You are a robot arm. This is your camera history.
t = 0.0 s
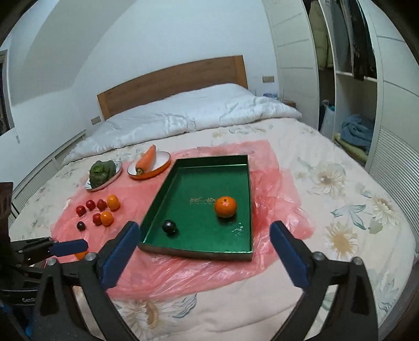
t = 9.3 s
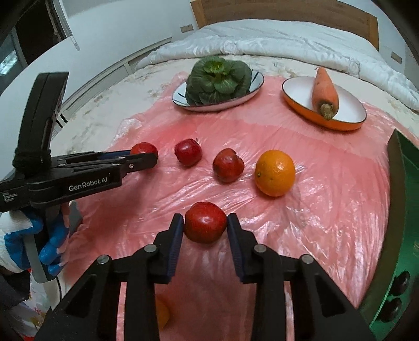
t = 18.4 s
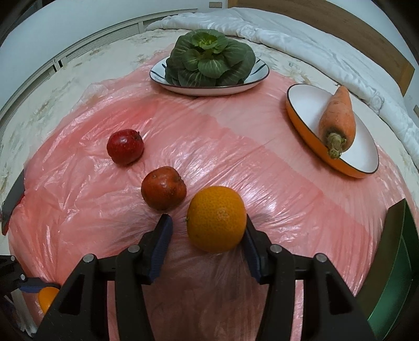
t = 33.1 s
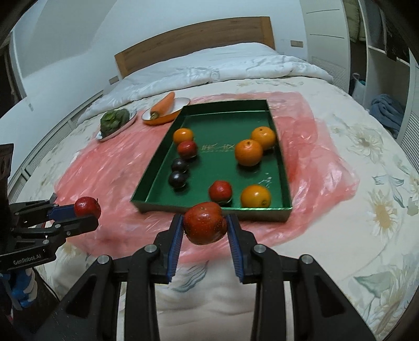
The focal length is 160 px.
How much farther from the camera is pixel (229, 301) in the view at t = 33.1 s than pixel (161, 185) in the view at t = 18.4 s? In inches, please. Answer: 1.0 in
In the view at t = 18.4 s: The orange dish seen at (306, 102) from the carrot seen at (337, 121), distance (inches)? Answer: 3.5 in
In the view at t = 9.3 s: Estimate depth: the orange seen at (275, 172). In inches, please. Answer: 5.2 in
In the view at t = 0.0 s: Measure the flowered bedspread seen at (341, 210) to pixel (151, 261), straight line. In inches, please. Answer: 16.2 in
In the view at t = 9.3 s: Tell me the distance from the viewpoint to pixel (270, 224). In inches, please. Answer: 5.3 in
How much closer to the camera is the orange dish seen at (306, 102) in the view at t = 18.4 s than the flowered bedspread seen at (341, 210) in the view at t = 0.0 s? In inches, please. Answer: 2.7 in
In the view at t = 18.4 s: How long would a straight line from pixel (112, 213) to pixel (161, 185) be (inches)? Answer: 2.1 in
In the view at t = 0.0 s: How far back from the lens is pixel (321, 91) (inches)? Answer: 41.3 in
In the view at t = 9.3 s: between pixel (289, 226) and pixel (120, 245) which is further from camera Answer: Pixel (120, 245)
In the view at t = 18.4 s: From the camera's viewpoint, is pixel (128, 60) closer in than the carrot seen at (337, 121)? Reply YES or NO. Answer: NO
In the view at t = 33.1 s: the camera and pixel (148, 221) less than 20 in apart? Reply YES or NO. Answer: YES
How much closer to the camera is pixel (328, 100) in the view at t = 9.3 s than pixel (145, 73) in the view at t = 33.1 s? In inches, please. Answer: 40.7 in
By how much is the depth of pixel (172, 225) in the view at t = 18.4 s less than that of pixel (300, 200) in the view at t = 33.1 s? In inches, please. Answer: 2.8 in
